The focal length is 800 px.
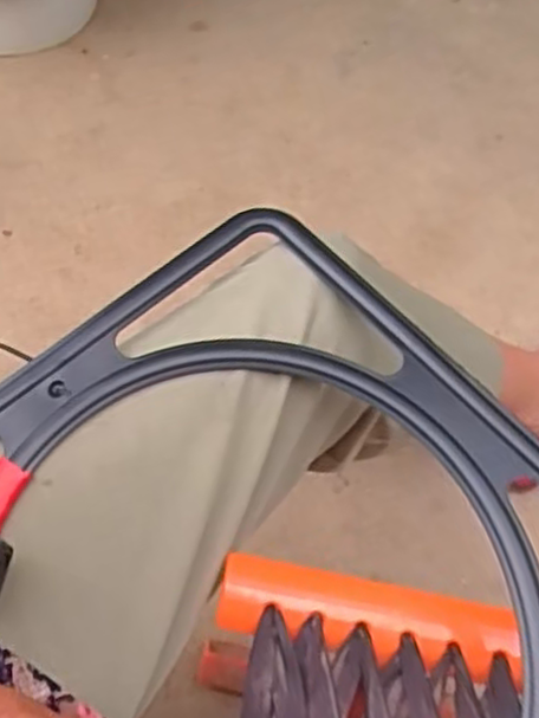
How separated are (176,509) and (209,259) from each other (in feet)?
0.439

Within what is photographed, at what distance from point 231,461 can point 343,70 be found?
29.10 inches

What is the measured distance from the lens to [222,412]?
0.419m

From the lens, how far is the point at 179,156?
3.031 ft

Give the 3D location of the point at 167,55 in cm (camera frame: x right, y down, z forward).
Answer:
(-13.4, -40.0, 101.1)

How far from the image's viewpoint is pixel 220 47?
1024 mm

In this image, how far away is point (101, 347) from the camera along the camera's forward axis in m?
0.422

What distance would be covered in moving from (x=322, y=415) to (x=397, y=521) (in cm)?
35.7

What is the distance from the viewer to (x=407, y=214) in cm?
92.2

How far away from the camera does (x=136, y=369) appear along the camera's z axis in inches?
16.32

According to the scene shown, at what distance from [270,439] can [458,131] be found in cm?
69.2

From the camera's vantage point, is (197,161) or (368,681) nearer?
(368,681)

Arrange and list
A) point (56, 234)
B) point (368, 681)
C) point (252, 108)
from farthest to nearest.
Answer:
point (252, 108) → point (56, 234) → point (368, 681)

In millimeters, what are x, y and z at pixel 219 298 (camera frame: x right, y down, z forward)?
(-28, -34, 447)

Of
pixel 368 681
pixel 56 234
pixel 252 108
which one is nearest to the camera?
pixel 368 681

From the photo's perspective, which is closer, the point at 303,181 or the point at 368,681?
the point at 368,681

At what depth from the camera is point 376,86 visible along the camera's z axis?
1.020 m

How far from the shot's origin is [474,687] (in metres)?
0.422

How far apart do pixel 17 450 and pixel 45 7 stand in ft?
2.469

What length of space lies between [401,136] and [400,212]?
0.407 feet

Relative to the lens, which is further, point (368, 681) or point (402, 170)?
point (402, 170)

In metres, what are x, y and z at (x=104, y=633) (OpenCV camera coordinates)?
(-0.078, 0.126, 0.391)

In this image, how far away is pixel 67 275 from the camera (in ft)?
2.806
